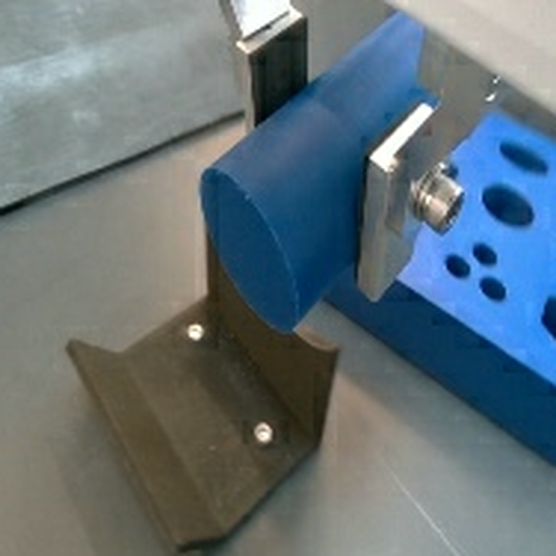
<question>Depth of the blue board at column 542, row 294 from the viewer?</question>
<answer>about 12.2 inches</answer>
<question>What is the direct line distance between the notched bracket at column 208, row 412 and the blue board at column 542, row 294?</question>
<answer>about 9.3 inches</answer>
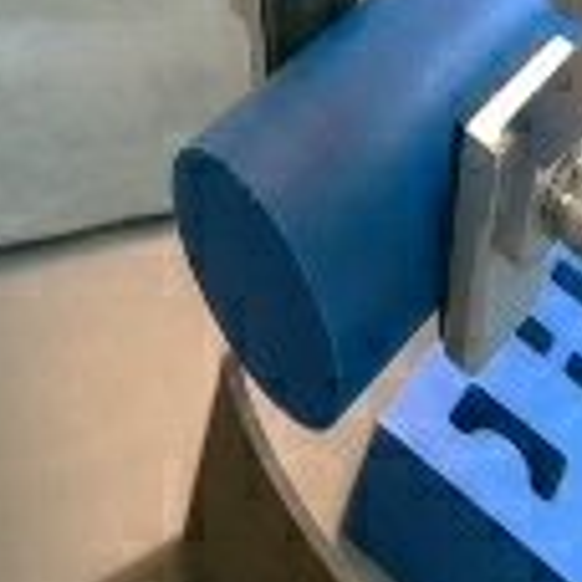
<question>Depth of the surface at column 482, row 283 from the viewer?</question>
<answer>about 5.2 inches</answer>
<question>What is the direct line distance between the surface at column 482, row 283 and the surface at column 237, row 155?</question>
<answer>about 1.7 inches</answer>
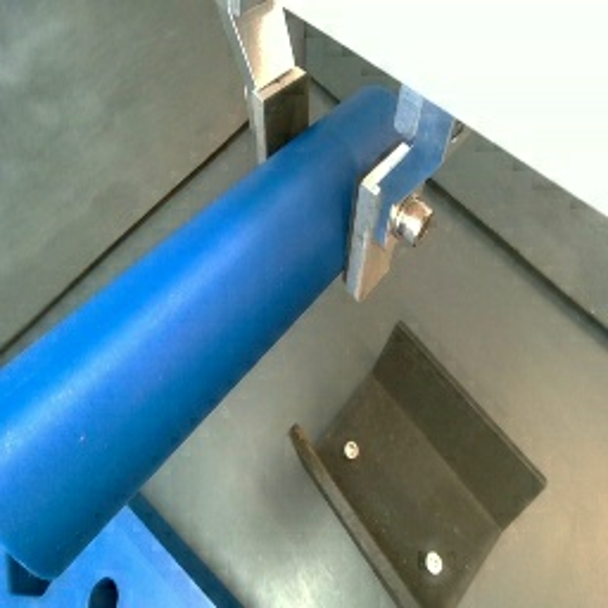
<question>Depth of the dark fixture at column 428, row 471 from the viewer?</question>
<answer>about 10.5 inches</answer>
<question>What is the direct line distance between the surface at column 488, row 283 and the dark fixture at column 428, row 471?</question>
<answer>about 5.4 inches</answer>
